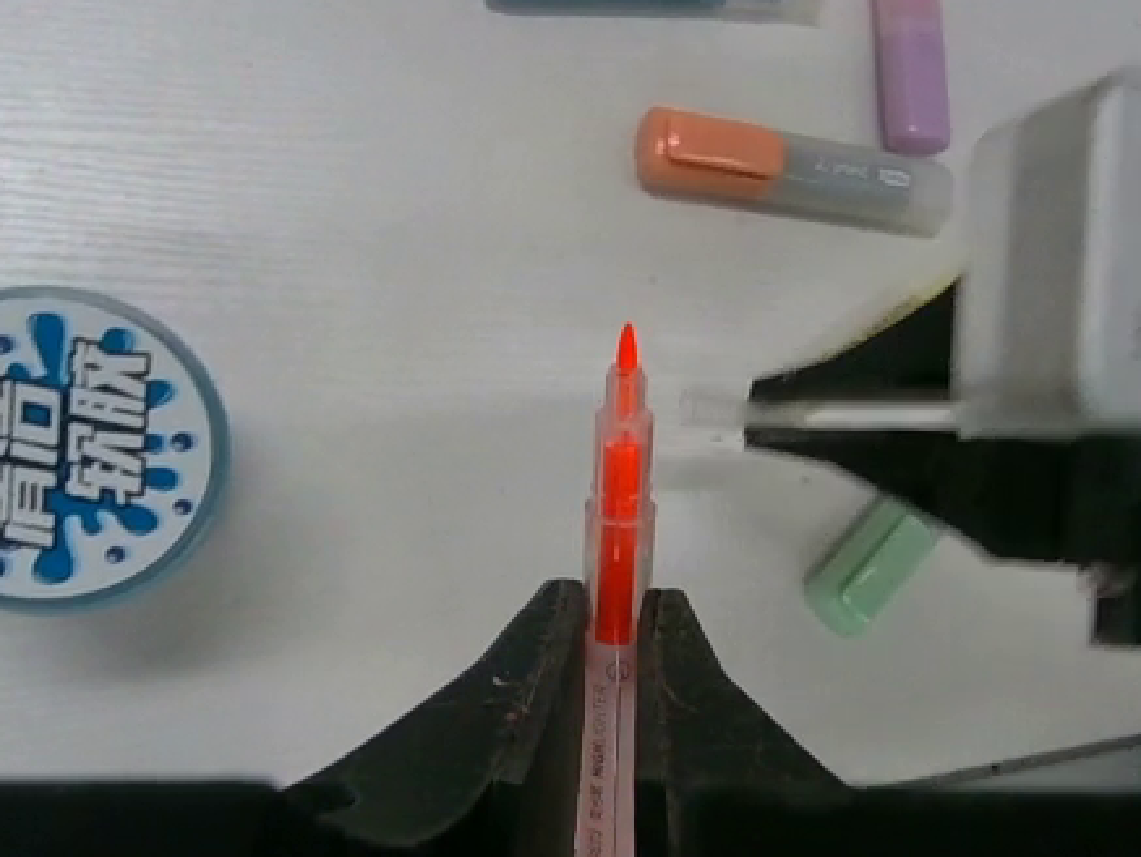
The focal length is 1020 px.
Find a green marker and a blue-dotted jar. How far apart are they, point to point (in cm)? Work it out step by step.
Green marker: pixel (886, 544), depth: about 33.7 cm
Blue-dotted jar: pixel (40, 432), depth: about 19.4 cm
Difference in the image plane: about 19.7 cm
Depth difference = 33.7 - 19.4 = 14.3 cm
Total distance = sqrt(difference in the image plane^2 + depth difference^2) = sqrt(19.7^2 + 14.3^2) = 24.3 cm
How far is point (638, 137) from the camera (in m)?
0.318
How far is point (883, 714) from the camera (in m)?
0.351
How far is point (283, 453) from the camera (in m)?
0.276
